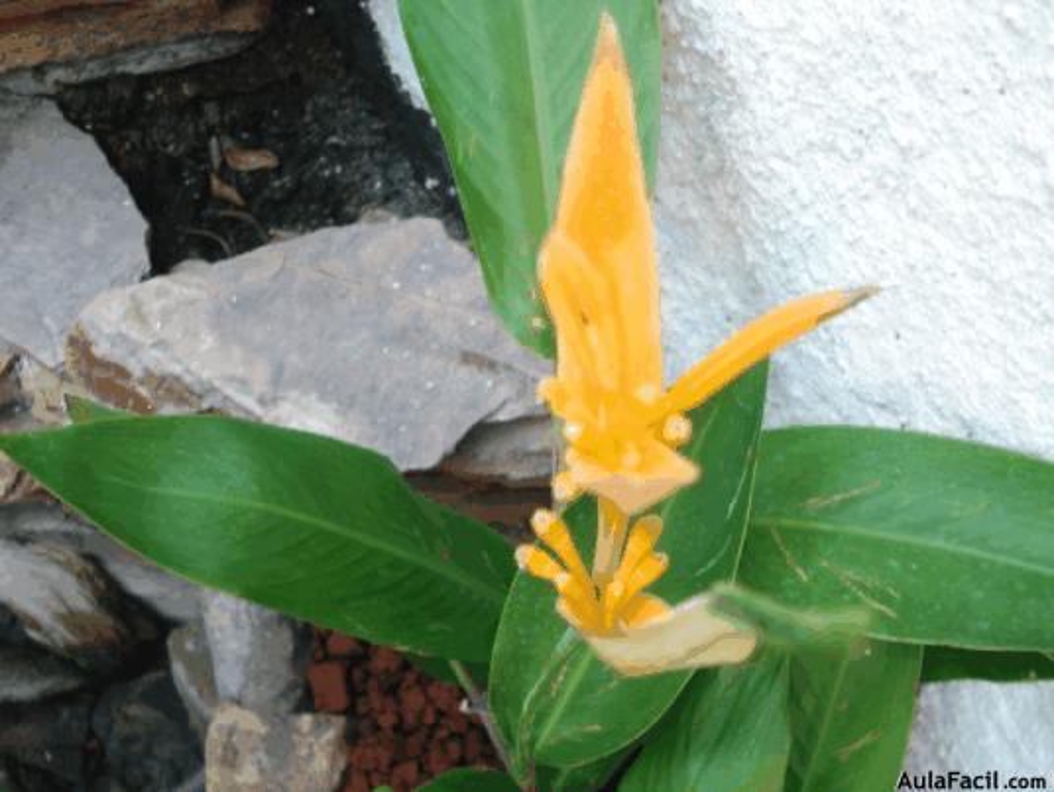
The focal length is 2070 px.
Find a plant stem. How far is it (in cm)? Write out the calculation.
Pixel: (482, 712)
Edges: (455, 661), (514, 777)
Apparent span = √((514 - 455)² + (777 - 661)²) = 130 px
Physical span ≈ 4.4 cm
Distance from the camera = focal length · physical span / apparent span = 2070 · 4.4 / 130 = 70.1 cm
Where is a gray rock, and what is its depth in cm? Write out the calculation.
Pixel: (319, 342)
Edges: (71, 335), (543, 366)
Apparent span = √((543 - 71)² + (366 - 335)²) = 473 px
Physical span ≈ 17.7 cm
Distance from the camera = focal length · physical span / apparent span = 2070 · 17.7 / 473 = 77.5 cm
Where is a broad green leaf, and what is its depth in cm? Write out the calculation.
Pixel: (563, 665)
Edges: (516, 767), (763, 366)
Apparent span = √((763 - 516)² + (767 - 366)²) = 471 px
Physical span ≈ 13.7 cm
Distance from the camera = focal length · physical span / apparent span = 2070 · 13.7 / 471 = 60.2 cm
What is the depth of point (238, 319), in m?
0.78
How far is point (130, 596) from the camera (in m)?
0.90
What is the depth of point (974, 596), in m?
0.58
